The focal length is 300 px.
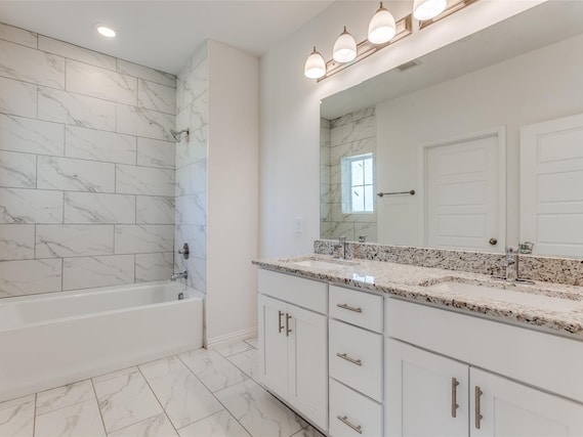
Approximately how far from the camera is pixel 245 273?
9.21 ft

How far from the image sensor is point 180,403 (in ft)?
5.81

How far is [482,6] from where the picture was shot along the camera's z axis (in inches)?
57.7

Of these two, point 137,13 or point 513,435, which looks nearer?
point 513,435

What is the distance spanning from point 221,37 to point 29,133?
1808mm

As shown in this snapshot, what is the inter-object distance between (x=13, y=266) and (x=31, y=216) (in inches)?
16.7

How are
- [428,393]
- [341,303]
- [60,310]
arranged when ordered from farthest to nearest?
[60,310]
[341,303]
[428,393]

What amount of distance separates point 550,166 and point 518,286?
51 cm

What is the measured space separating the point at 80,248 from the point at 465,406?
9.86 feet

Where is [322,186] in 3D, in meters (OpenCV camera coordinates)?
(0.23, -0.24, 2.31)

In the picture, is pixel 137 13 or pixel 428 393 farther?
pixel 137 13

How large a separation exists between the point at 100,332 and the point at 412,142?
7.94 ft

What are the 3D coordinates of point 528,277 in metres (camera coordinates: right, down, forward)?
(1.00, 0.25, 1.33)

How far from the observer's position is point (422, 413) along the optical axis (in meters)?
1.09

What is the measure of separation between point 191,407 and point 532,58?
7.99 feet

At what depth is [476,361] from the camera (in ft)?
3.16

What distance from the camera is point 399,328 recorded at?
45.2 inches

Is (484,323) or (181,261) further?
(181,261)

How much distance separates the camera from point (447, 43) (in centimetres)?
158

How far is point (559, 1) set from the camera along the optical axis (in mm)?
1279

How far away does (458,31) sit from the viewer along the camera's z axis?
1543mm

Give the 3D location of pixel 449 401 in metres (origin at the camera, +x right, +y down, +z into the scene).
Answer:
(0.52, 0.61, 1.02)

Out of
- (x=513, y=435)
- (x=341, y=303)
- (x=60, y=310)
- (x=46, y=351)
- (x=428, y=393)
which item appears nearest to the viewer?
(x=513, y=435)
